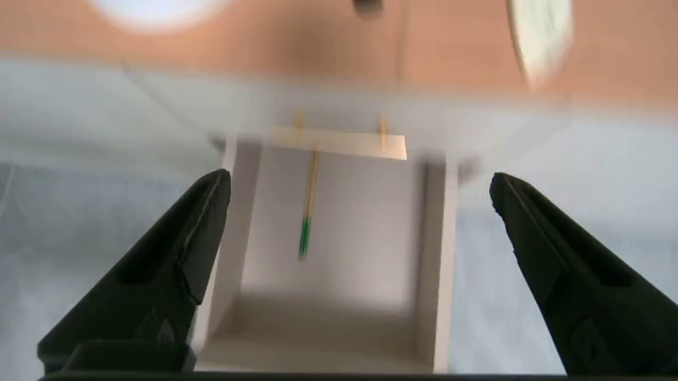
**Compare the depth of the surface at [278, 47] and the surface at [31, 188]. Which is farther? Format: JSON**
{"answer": "surface at [31, 188]"}

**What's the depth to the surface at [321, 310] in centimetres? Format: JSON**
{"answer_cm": 63.8}

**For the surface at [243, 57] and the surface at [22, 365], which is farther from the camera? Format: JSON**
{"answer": "surface at [22, 365]"}

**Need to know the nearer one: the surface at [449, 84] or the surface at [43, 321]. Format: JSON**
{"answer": "surface at [449, 84]"}

